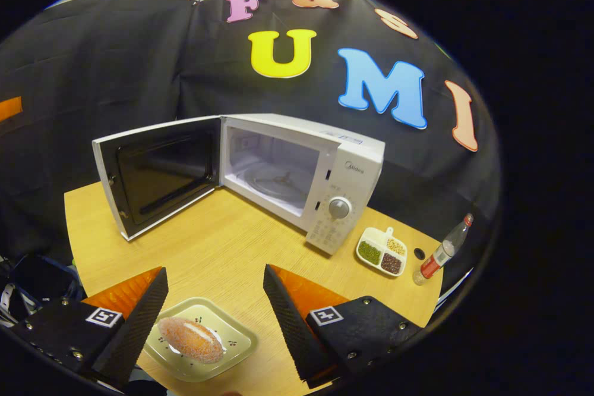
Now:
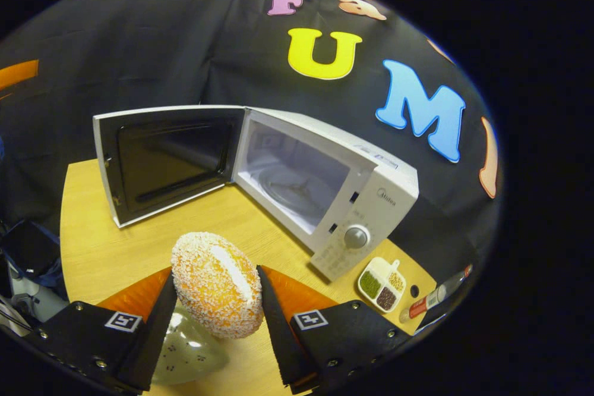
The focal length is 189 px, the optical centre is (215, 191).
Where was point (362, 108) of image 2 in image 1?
[325, 98]
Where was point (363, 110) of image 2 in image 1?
[326, 99]
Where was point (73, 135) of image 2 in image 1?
[63, 165]
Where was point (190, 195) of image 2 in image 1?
[187, 202]
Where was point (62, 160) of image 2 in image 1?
[55, 192]
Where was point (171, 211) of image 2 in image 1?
[172, 219]
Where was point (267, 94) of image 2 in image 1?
[237, 100]
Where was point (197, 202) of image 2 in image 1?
[194, 207]
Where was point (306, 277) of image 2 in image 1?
[306, 255]
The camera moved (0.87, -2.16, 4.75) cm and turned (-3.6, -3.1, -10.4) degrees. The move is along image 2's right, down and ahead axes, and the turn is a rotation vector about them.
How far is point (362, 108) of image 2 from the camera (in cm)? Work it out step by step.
In image 1: (325, 98)
Lens distortion: too large to triangulate
Depth: about 44.7 cm
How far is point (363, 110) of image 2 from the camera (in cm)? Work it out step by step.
In image 1: (326, 99)
Lens distortion: too large to triangulate
Depth: about 44.6 cm
